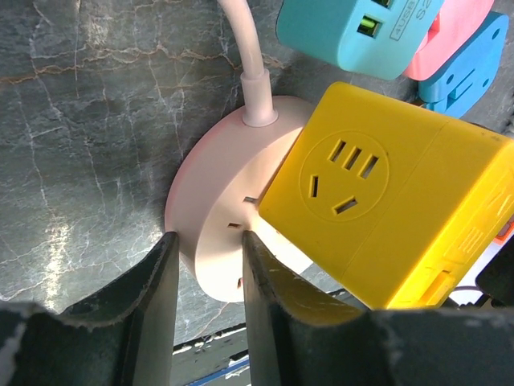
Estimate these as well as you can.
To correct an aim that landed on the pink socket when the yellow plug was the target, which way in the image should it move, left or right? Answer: right
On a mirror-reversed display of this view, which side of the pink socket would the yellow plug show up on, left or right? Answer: left
